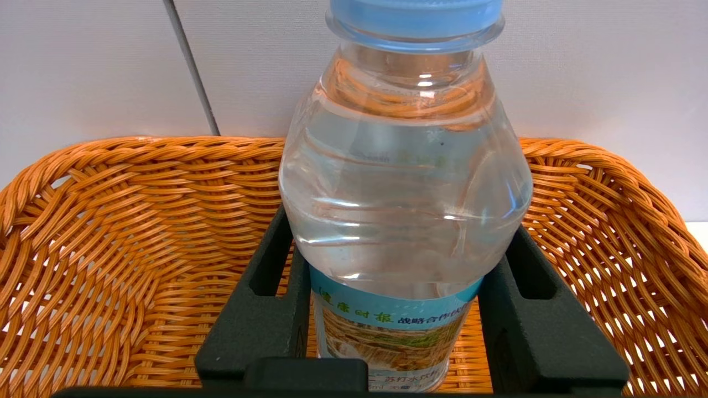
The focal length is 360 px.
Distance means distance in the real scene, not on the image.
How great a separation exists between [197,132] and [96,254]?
0.081 metres

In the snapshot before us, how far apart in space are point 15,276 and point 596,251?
10.51 inches

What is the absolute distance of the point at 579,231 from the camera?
0.653 ft

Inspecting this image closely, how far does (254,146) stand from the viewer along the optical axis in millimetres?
181

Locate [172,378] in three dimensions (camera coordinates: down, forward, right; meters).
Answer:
(0.093, 0.186, -0.097)

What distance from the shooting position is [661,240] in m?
0.156

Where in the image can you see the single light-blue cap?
(417,19)

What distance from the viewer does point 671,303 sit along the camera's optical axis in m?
0.148

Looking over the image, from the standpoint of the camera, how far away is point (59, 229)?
0.549 ft

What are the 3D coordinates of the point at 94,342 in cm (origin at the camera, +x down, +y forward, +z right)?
(6.9, 17.4, -12.8)

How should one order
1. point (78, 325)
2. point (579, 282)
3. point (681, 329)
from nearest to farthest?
point (681, 329) → point (78, 325) → point (579, 282)

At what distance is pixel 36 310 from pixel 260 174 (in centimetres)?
11.2

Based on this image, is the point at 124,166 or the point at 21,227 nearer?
the point at 21,227

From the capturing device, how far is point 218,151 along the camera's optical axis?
17.9 cm

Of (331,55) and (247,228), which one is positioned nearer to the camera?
(331,55)

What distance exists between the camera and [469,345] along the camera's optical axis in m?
0.203

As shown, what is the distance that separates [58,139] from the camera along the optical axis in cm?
19.1

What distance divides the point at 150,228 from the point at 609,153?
0.252 m
